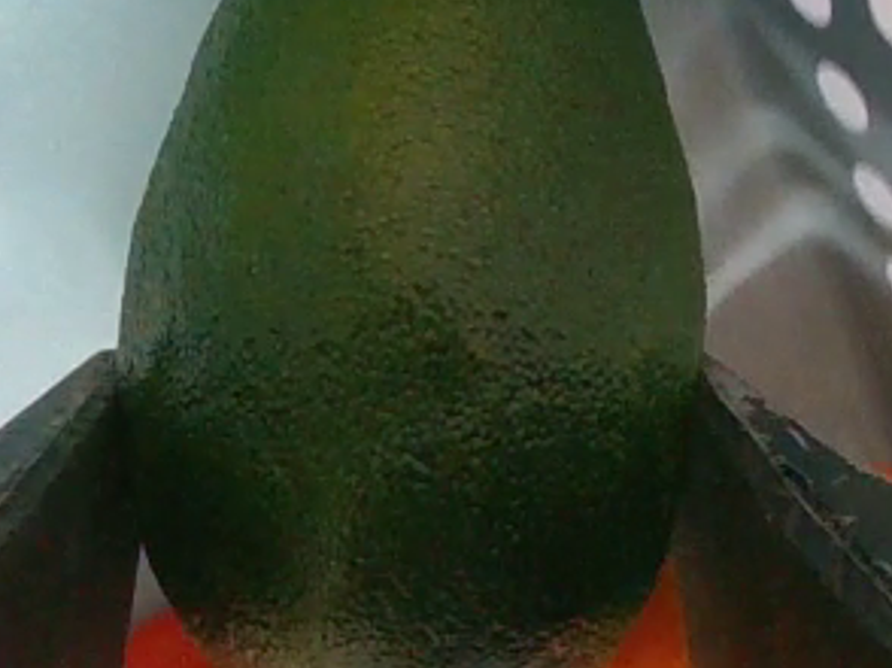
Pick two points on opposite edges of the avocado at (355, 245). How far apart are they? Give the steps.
Actual span ≈ 5.4 cm
Edge pixels: (138, 213), (702, 297)
Apparent span = √((702 - 138)² + (297 - 213)²) = 570 px
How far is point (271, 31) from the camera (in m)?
0.115
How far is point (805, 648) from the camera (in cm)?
9.1
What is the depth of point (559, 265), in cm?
11.2
